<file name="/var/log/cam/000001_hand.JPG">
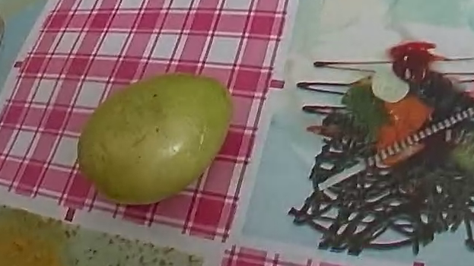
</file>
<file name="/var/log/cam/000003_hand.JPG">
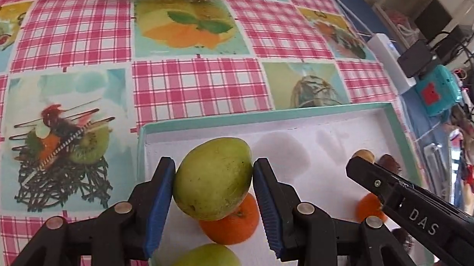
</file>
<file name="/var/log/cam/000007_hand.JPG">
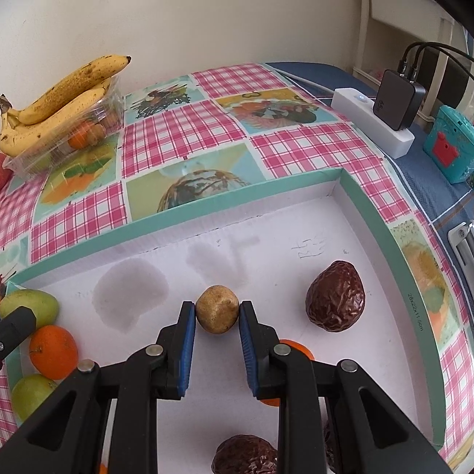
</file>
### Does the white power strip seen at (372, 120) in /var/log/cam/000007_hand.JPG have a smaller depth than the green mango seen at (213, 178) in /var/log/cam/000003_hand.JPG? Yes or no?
no

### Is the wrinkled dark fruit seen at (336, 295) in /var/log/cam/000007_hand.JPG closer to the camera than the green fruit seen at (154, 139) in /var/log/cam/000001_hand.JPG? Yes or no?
yes

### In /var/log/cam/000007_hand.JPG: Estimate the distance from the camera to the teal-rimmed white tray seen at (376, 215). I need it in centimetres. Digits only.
11.8

